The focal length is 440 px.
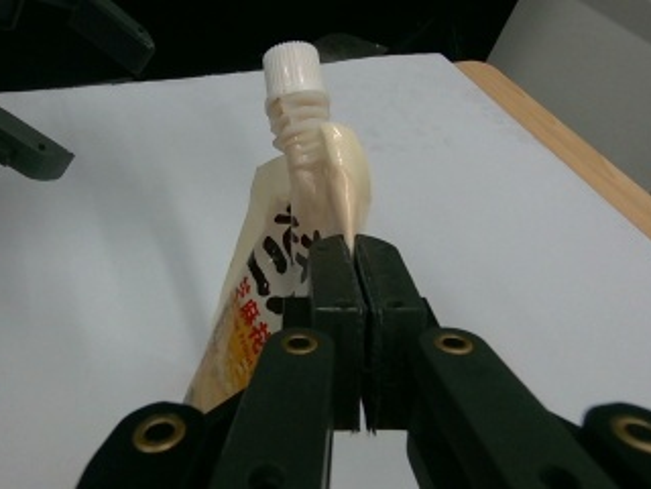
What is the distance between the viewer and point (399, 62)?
1.525 feet

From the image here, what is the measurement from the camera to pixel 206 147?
33.2 cm

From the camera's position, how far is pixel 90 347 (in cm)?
21.9

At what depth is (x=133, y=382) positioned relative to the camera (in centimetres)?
21.2

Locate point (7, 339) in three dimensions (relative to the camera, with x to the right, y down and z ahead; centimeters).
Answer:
(-15.9, 4.7, 21.4)

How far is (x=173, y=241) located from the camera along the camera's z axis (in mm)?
271

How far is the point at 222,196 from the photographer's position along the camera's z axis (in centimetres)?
30.3

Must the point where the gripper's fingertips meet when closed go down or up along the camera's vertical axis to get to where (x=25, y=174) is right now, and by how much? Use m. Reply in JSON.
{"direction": "up", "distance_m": 0.036}

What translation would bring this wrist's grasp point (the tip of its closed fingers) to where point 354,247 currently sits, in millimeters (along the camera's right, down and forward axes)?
(2, -6, -7)

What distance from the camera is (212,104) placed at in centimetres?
36.6

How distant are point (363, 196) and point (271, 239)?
1.61 inches

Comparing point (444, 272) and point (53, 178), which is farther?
point (444, 272)

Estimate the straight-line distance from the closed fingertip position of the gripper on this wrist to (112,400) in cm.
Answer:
15.6

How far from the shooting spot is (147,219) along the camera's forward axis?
0.916 ft

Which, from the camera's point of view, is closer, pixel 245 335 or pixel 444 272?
pixel 245 335

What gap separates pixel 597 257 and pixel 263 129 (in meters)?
0.270

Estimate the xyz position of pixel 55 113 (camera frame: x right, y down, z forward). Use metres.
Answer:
(-0.206, -0.100, 0.328)

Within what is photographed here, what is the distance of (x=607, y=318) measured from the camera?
0.952 feet

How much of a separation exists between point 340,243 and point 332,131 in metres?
0.031

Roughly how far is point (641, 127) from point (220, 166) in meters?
1.351

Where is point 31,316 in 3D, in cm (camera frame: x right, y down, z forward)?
(-15.3, 3.8, 22.4)

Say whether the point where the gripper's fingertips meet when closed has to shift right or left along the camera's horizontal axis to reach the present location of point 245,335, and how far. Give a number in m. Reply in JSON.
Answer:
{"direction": "left", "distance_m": 0.034}

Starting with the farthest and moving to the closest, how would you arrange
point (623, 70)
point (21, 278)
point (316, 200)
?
point (623, 70) → point (21, 278) → point (316, 200)

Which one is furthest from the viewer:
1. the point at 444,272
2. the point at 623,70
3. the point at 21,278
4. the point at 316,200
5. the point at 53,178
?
the point at 623,70

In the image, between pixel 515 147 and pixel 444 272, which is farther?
pixel 515 147

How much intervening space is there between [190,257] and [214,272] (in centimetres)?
1.9

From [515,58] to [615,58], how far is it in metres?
0.301
